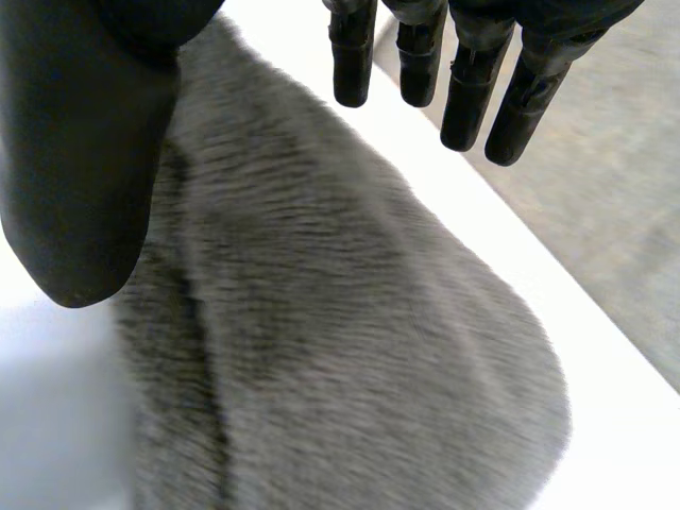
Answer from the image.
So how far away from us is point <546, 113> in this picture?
61.8 cm.
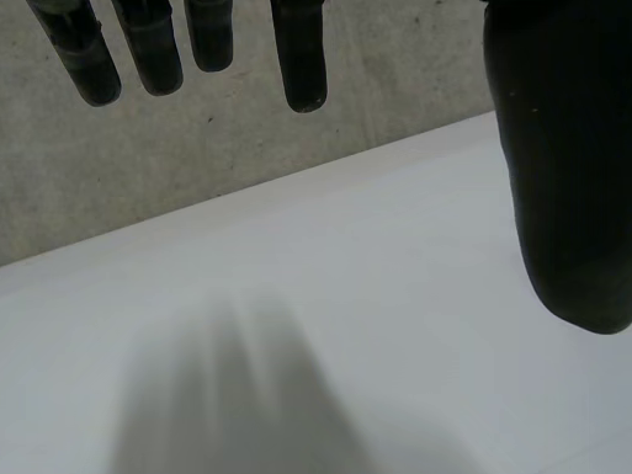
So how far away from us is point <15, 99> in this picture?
51.1 cm.
